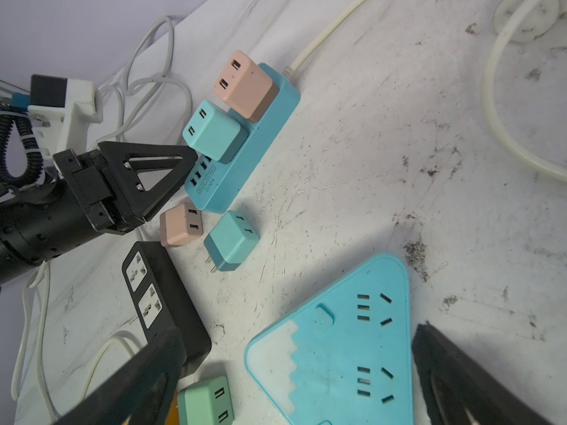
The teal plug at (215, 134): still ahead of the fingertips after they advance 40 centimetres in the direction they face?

No.

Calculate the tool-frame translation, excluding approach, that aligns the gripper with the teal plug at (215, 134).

Left: 2.7 inches, then up: 1.4 inches.

